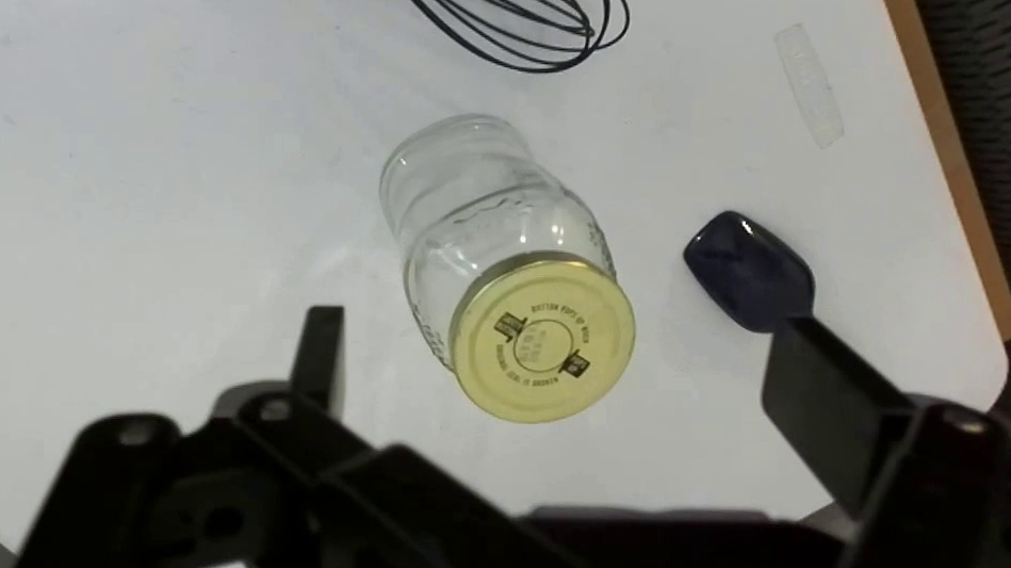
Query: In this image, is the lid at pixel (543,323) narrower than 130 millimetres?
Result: yep
